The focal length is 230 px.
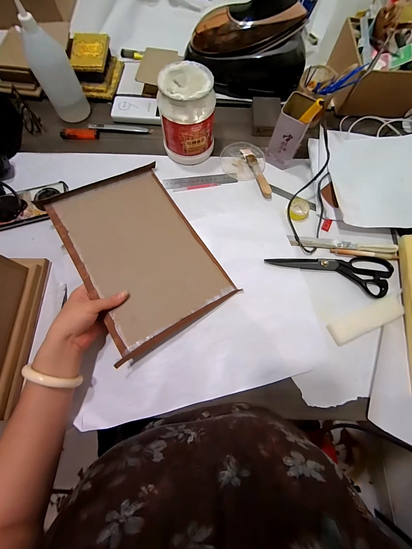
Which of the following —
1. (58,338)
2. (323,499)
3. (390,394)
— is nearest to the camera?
(323,499)

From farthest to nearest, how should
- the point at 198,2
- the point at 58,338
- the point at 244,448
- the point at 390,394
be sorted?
the point at 198,2, the point at 390,394, the point at 58,338, the point at 244,448

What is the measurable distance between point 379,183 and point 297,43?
1.170 feet

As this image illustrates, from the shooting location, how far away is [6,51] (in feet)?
1.81

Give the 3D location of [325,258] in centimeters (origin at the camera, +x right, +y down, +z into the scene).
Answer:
(24.4, -3.3, 46.0)

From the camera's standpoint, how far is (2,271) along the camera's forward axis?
0.36 metres

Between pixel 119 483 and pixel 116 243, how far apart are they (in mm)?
331

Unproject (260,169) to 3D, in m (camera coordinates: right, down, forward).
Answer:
(0.122, -0.237, 0.509)

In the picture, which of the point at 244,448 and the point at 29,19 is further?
the point at 29,19

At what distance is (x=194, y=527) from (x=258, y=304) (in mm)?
307

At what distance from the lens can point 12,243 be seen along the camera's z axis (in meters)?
0.44

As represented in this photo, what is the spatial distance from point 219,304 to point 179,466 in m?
0.24

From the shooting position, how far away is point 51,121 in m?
0.56

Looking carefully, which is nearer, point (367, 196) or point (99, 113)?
point (367, 196)

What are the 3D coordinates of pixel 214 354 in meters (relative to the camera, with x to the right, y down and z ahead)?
(0.015, 0.143, 0.402)

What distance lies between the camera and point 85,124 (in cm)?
54.7

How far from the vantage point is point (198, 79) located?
1.440 feet

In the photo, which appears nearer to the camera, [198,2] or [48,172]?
[48,172]

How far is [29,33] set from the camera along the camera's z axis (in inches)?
16.47

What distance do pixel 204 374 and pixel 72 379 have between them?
203mm

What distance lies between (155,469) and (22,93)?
822 millimetres

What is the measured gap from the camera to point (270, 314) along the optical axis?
16.59 inches

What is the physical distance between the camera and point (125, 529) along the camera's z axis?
176mm
